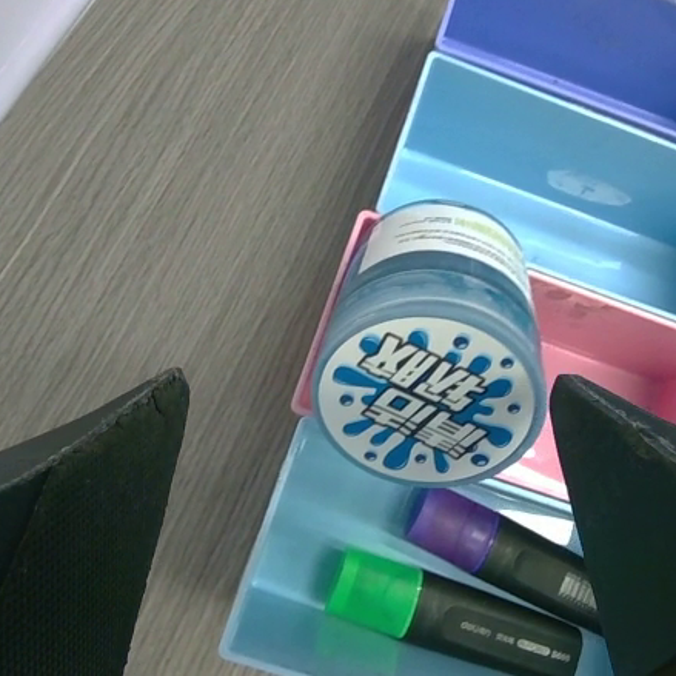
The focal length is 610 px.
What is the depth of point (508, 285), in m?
0.168
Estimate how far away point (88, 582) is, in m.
0.098
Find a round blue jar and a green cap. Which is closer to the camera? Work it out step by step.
Round blue jar: at (428, 390), depth ≈ 16.2 cm
Green cap: at (374, 595), depth ≈ 23.3 cm
Depths: 16.2 < 23.3
Closer: round blue jar
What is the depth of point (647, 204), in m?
0.283
